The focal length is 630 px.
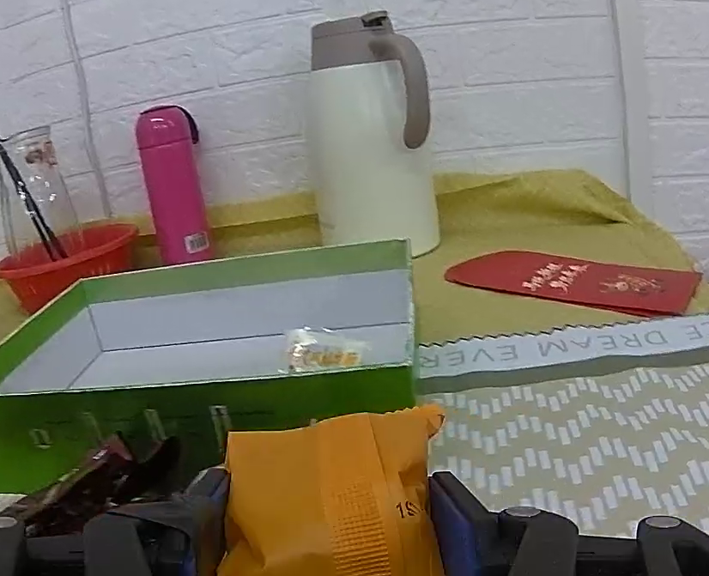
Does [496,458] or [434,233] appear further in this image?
[434,233]

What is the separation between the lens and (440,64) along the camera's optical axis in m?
0.723

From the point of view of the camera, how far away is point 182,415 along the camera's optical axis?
302 millimetres

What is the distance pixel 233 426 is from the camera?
301 millimetres

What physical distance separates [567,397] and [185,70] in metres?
0.601

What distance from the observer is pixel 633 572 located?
79 mm

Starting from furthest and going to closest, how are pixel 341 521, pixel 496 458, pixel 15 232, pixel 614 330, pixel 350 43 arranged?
pixel 15 232
pixel 350 43
pixel 614 330
pixel 496 458
pixel 341 521

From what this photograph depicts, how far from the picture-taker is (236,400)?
0.296 meters

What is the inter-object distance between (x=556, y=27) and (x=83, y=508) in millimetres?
714

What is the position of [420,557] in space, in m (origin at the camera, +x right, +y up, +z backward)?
(0.013, -0.051, -0.114)

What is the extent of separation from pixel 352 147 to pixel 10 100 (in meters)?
0.490

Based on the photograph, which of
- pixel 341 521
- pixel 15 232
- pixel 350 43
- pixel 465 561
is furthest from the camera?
pixel 15 232

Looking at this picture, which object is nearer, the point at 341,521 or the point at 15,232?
the point at 341,521

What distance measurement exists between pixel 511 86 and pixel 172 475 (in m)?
0.604

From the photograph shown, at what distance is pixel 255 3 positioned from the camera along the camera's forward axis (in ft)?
2.325

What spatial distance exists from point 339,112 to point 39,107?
427 mm

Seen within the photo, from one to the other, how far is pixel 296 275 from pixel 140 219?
0.391m

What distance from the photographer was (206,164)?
778 millimetres

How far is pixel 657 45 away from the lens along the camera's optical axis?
68.7 centimetres

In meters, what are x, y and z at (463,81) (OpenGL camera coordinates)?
(0.129, 0.246, -0.727)

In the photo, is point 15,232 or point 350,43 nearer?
point 350,43

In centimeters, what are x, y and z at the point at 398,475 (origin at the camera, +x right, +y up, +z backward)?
(0.9, -3.8, -12.7)

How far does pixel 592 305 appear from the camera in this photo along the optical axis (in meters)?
0.487
